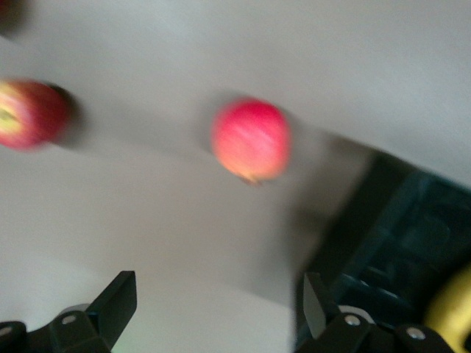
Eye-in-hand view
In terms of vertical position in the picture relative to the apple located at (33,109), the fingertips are further down.
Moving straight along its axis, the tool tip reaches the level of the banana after 0.17 meters.
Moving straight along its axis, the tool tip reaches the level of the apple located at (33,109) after 0.13 meters.
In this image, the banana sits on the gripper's right.
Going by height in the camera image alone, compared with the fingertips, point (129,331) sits lower.
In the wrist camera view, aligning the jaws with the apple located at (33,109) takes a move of 0.20 meters to the left and 0.12 meters up.
